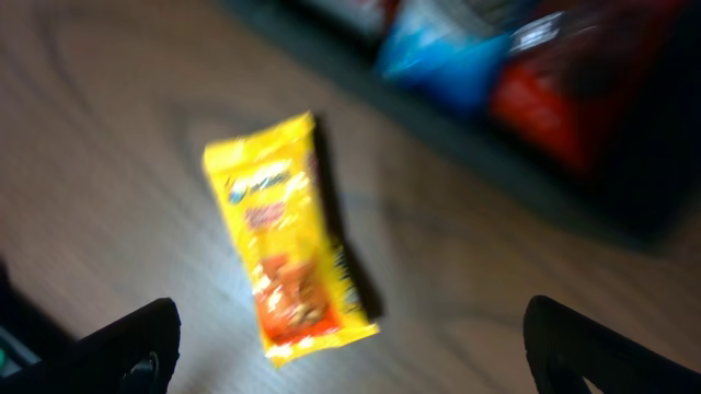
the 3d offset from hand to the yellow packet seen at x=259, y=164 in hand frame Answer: Left by 4.8 cm, up by 0.7 cm, forward by 10.7 cm.
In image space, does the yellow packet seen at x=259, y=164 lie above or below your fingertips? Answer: Above.
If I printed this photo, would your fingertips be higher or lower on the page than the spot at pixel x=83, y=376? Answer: Higher.
